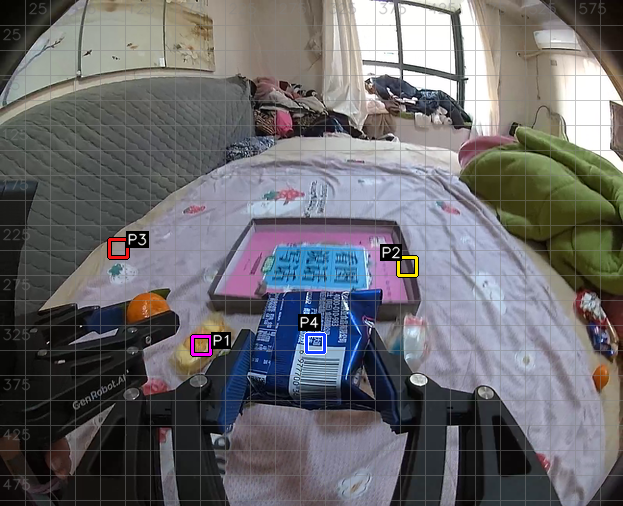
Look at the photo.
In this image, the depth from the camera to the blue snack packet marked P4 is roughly 10.0 centimeters.
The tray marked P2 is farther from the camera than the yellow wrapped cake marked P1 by 10.2 centimeters.
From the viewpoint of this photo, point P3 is 49.1 centimeters away.
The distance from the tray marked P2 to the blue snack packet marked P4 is 31.0 centimeters.
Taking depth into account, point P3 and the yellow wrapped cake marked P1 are 47.0 centimeters apart.
